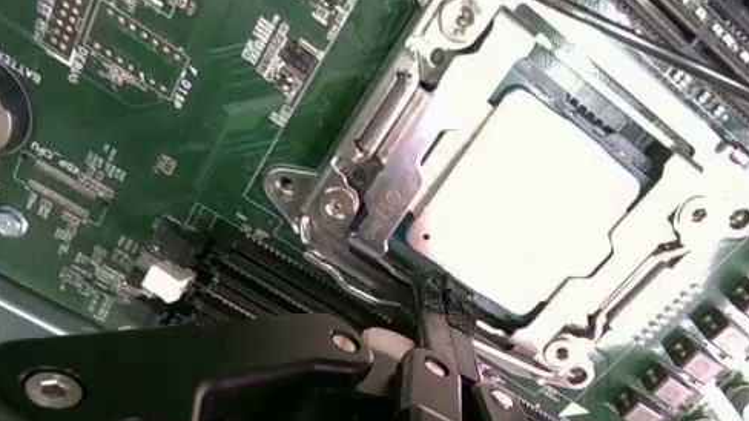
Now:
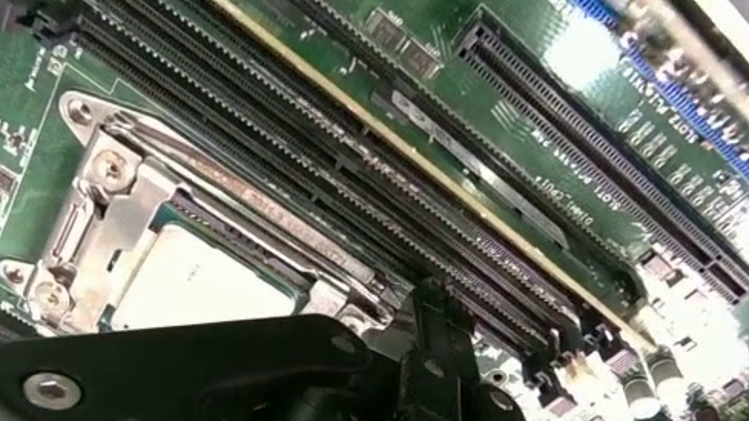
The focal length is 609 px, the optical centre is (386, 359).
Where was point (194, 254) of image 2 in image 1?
[533, 131]
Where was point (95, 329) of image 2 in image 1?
[382, 247]
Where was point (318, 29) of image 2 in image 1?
out of view
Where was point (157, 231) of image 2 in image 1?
[495, 103]
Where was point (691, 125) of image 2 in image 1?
out of view
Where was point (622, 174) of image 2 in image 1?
out of view
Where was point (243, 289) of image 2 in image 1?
[584, 173]
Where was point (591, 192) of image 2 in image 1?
out of view
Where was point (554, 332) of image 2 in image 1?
out of view
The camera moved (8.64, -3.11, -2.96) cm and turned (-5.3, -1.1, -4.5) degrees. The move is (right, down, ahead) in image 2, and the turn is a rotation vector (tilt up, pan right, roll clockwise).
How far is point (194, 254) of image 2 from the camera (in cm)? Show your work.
Match in image 1: (533, 131)
Lens distortion: small
Corrected for the turn = (533, 131) rotated by (5.3, 1.1, 4.5) degrees = (572, 76)
Parallax in x = 572 - 194 = 378 px
Pixels from centre = 572 - 386 = 186 px
Depth = (focal length × move right - pixels from centre × move ahead) / parallax = (609 × 8.64 - 186 × (-2.96)) / 378 = (5261.76 - (-550.56)) / 378 = 5812.32 / 378 = 15.4 cm
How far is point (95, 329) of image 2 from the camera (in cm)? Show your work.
Match in image 1: (382, 247)
Lens distortion: small
Corrected for the turn = (382, 247) rotated by (5.3, 1.1, 4.5) degrees = (405, 188)
Parallax in x = 405 - 95 = 310 px
Pixels from centre = 405 - 386 = 19 px
Depth = (focal length × move right - pixels from centre × move ahead) / parallax = (609 × 8.64 - 19 × (-2.96)) / 310 = (5261.76 - (-56.24)) / 310 = 5318 / 310 = 17.2 cm
